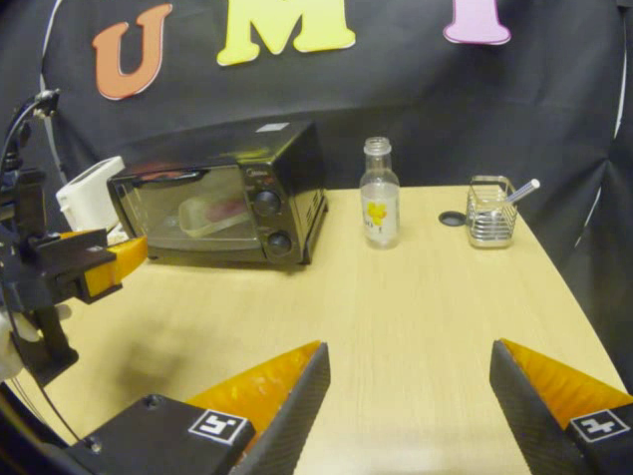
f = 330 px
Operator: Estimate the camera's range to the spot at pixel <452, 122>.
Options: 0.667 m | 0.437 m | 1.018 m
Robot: 0.667 m
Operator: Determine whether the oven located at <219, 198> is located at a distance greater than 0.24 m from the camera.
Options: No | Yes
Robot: Yes
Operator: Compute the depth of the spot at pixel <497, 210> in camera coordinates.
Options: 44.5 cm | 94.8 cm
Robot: 44.5 cm
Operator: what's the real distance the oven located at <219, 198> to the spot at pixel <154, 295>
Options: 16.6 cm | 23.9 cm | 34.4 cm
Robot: 23.9 cm
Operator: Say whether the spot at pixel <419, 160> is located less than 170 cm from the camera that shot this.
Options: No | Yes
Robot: Yes
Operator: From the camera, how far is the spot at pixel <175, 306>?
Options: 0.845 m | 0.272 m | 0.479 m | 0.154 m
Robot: 0.479 m
